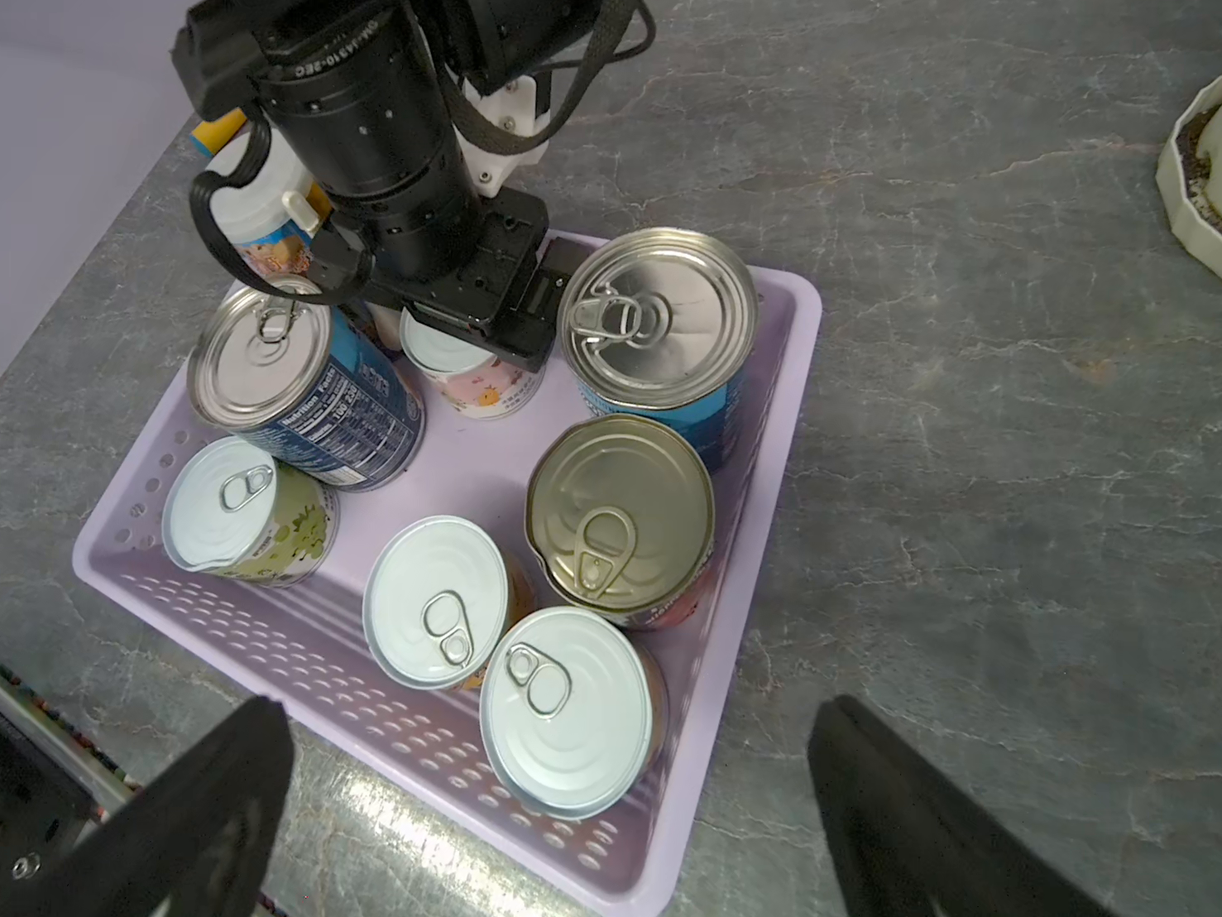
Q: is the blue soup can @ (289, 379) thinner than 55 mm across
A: nope
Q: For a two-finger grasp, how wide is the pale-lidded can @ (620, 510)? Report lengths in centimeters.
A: 7.3 cm
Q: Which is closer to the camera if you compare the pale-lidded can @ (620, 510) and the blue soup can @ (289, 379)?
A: the pale-lidded can
